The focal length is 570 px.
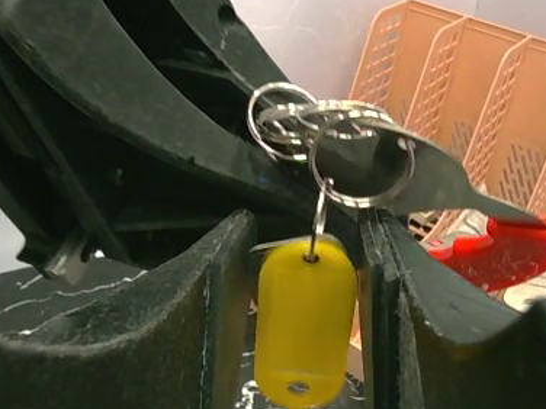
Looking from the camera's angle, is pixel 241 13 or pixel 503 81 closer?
pixel 503 81

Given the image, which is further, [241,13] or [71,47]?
[241,13]

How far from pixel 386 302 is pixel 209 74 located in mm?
79

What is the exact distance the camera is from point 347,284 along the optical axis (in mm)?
128

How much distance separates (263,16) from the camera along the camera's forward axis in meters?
0.653

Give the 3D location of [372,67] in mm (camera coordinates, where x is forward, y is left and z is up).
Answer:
(683, -122, 168)

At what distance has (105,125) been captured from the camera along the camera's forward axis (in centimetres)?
12.6

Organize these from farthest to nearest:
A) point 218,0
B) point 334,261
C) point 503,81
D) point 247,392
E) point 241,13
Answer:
point 241,13
point 503,81
point 247,392
point 218,0
point 334,261

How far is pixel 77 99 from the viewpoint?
11.8 centimetres

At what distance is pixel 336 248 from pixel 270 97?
0.046 m

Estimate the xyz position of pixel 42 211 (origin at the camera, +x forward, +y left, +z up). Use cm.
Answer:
(16.2, 6.2, -0.1)

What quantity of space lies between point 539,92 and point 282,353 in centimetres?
60.1

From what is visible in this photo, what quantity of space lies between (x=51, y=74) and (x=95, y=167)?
0.125ft

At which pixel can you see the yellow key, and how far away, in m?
(304, 322), 0.130 m

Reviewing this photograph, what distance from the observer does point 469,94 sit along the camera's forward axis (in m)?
0.682

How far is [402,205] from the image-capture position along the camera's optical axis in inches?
5.61

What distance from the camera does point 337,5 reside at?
2.235ft

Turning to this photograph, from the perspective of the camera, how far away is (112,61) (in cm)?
12.3
